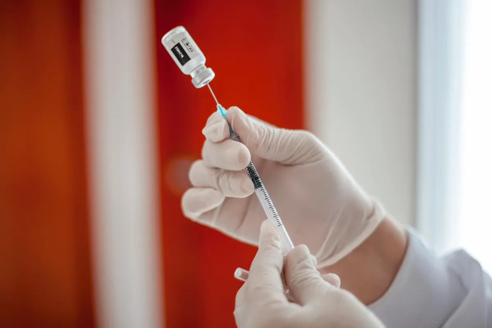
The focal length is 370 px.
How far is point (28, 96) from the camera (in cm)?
29.7
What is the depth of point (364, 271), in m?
0.250
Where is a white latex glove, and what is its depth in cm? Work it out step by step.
Location: (286, 182)
Edge pixels: (202, 156), (376, 225)
Size in the image = √((376 − 202)² + (225 − 156)²) = 187 px
Actual size ≈ 12.5 cm
Distance from the camera = focal length × actual size / size in the image = 370 × 12.5 / 187 = 24.7 cm
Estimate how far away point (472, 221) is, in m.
0.354
